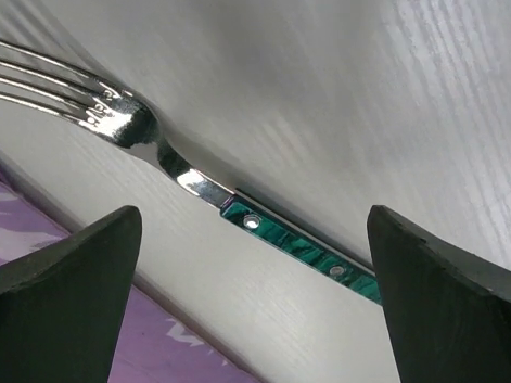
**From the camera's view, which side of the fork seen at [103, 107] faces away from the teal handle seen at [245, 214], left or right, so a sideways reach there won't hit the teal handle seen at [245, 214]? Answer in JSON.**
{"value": "left"}

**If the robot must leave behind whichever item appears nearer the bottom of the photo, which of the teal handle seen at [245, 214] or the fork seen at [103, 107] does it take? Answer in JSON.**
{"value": "the fork"}

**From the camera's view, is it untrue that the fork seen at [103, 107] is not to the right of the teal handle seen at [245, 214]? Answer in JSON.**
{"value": "no"}

